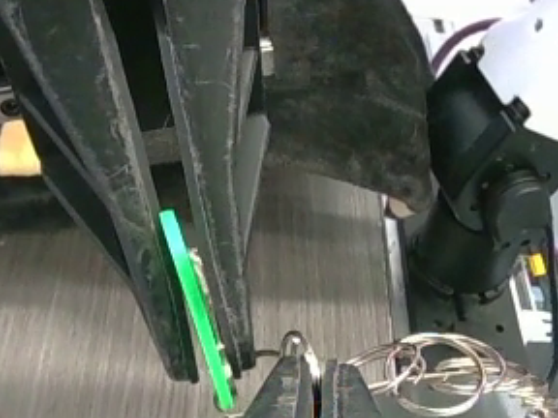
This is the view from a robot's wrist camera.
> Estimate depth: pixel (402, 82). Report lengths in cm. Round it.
Around 39 cm.
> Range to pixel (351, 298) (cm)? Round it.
Roughly 48 cm from the viewpoint.
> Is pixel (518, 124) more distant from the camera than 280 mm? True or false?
True
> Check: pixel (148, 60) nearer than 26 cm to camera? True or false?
True
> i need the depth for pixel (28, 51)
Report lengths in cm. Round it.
Around 15 cm.
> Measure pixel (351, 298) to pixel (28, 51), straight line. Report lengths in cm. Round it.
Somewhere around 35 cm.
